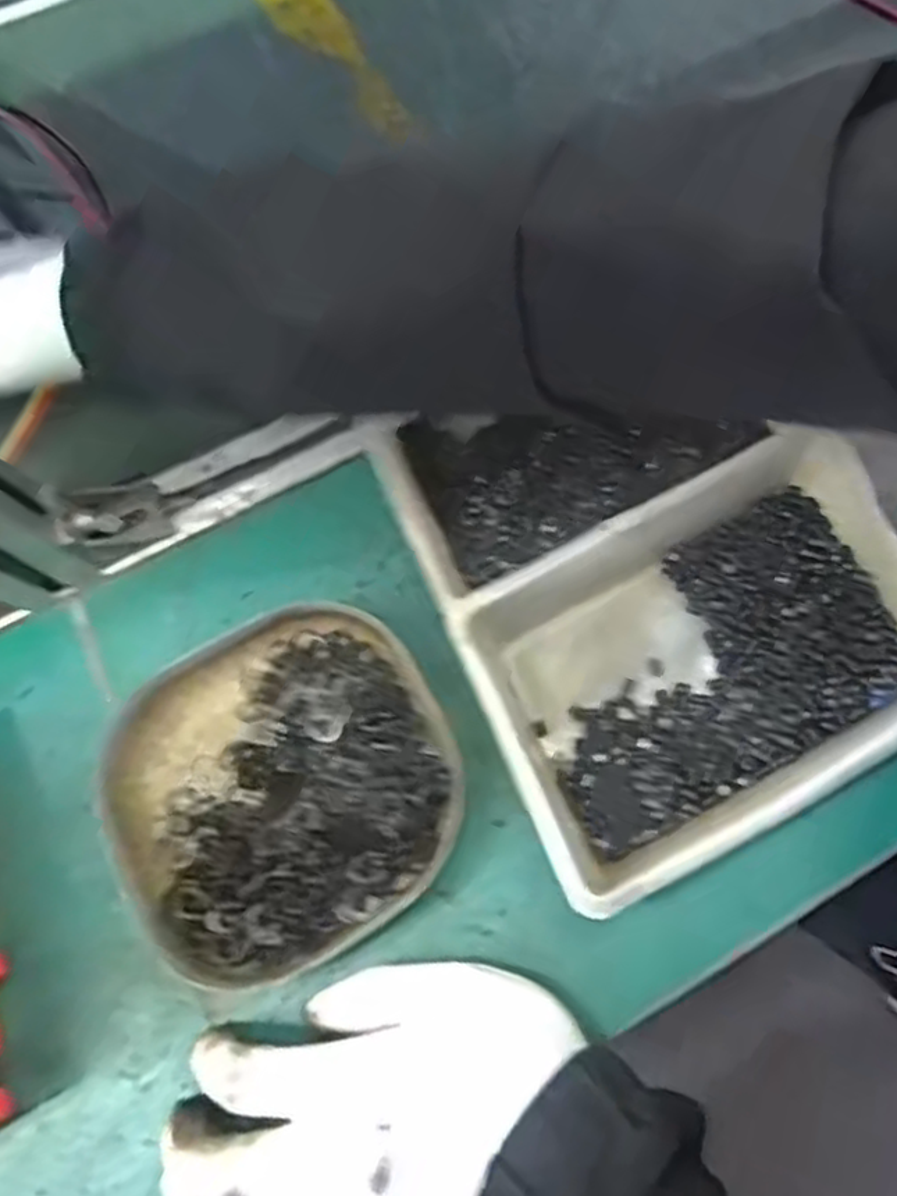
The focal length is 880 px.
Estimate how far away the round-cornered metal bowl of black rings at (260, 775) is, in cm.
39.5
